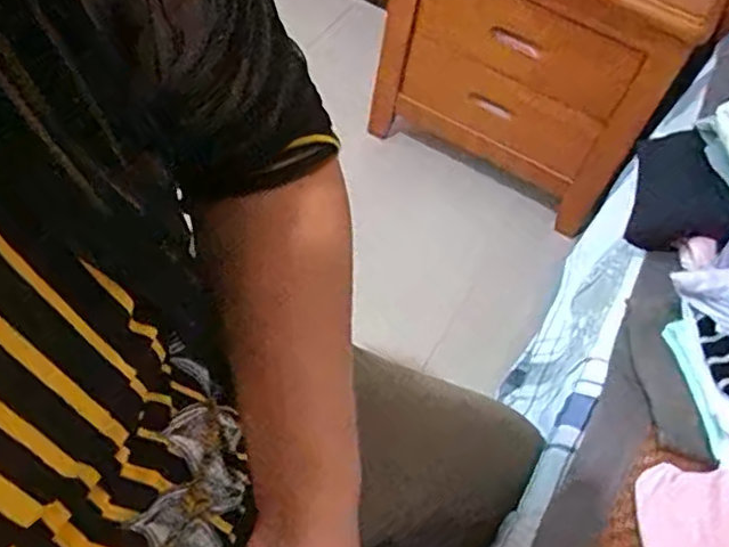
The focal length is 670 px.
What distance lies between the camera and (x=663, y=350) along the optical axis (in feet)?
1.99

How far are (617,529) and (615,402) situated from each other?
0.349 ft

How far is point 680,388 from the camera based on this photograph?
58.0 cm

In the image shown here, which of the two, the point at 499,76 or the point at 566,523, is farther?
the point at 499,76

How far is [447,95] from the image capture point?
4.040 ft

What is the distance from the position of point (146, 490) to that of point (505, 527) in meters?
0.35

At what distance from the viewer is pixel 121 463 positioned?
277 mm

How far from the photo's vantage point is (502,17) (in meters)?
1.07

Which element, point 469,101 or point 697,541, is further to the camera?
point 469,101

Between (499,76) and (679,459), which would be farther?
(499,76)

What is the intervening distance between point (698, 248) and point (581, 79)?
518mm

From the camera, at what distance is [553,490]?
0.55 metres

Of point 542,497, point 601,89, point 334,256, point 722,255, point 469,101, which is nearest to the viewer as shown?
point 334,256

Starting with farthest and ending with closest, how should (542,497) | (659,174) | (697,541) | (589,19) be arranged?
(589,19) > (659,174) > (542,497) > (697,541)

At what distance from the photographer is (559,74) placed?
109.6 centimetres

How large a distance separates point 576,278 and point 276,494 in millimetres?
738

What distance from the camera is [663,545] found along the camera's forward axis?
0.50 m

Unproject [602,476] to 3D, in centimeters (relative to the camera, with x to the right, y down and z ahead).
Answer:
(19.1, 16.3, 54.3)

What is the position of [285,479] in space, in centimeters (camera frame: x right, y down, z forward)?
(-3.8, 9.7, 32.0)

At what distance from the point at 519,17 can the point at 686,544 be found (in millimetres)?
826

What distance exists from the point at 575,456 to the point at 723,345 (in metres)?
0.15

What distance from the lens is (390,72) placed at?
1.31 meters

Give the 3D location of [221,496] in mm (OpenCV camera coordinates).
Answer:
(-86, 133, 405)
